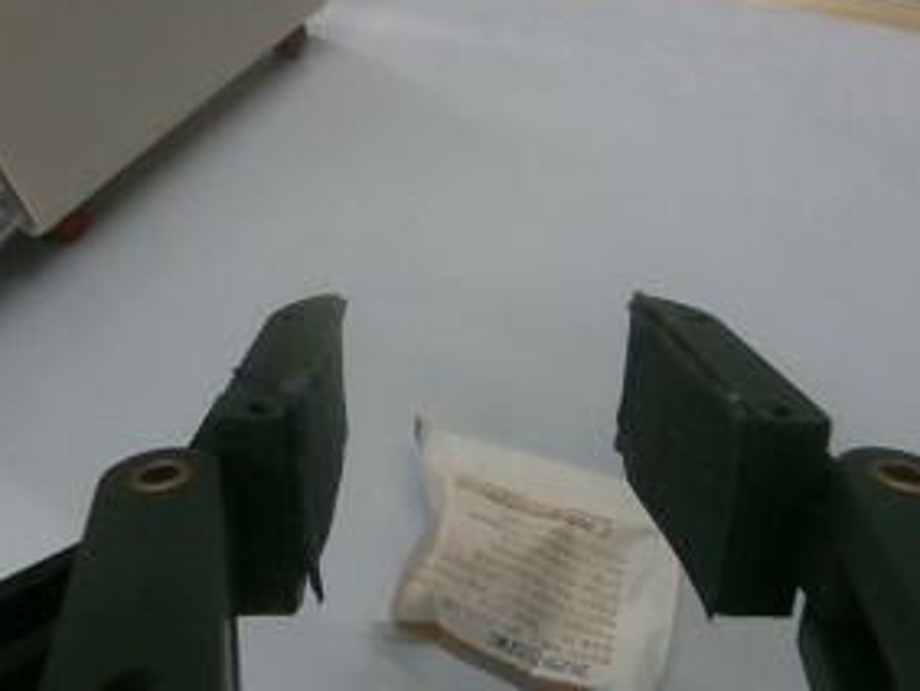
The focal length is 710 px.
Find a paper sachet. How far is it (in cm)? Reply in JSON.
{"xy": [539, 585], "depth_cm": 14.8}
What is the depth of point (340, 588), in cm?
15.6
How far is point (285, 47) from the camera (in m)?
0.289
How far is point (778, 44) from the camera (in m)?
0.285
